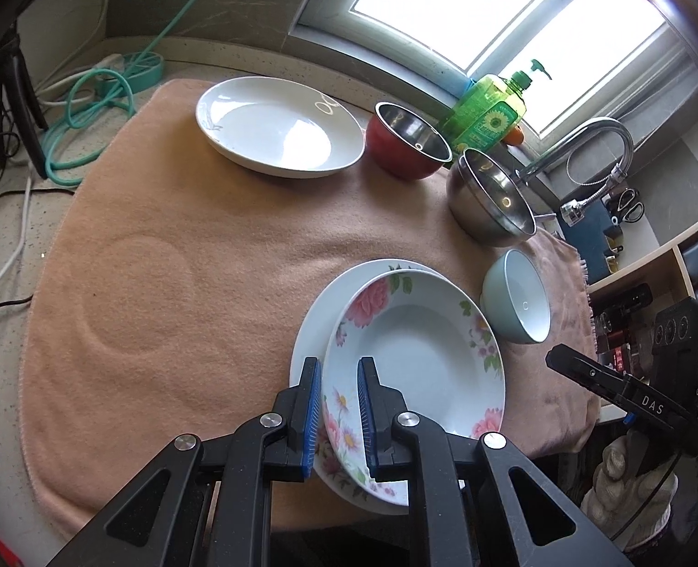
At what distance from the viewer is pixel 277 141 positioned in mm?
256

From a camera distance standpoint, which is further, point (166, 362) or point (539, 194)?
point (539, 194)

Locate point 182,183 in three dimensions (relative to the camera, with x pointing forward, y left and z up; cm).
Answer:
(19.1, 13.5, 8.3)

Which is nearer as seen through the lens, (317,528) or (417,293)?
(317,528)

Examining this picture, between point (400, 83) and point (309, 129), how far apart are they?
0.798ft

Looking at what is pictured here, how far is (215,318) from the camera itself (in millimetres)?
170

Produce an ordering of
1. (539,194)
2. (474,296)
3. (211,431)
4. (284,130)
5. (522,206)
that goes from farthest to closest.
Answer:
(539,194), (522,206), (474,296), (284,130), (211,431)

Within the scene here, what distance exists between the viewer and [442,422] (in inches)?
8.11

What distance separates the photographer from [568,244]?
1.940 feet

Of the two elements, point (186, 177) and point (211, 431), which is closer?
point (211, 431)

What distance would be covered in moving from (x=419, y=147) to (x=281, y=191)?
0.211 m

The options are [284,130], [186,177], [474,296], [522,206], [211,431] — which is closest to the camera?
[211,431]

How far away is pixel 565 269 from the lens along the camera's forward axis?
0.515m

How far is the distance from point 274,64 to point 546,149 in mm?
769

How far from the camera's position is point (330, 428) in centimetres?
14.0

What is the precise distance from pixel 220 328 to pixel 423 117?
1.611 feet

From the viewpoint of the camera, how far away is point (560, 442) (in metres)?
0.312

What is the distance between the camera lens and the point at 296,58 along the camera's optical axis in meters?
0.344

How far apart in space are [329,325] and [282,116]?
0.834ft

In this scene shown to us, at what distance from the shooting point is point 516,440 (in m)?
0.256

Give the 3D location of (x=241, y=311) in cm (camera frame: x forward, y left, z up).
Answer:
(18.0, 7.2, -1.9)

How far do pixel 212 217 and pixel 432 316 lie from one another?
19.6cm

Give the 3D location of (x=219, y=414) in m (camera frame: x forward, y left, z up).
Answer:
(0.147, 0.080, -0.080)
